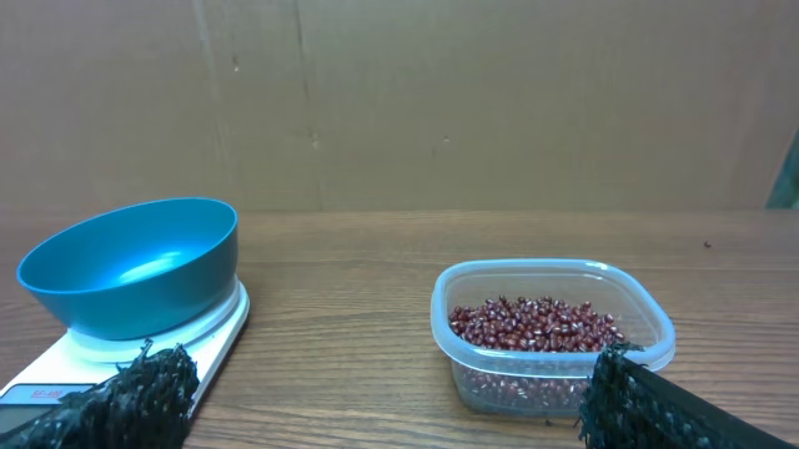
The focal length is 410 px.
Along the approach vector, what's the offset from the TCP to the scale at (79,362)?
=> 17.7 cm
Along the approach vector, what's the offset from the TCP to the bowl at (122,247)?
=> 28.6 cm
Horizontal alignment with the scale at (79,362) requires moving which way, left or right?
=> Left
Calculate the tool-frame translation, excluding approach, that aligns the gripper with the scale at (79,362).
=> 26.0 cm to the left, 16.9 cm down
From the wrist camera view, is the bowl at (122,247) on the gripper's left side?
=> Yes
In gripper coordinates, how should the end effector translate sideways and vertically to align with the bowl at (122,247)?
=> 27.9 cm to the left, 12.1 cm down
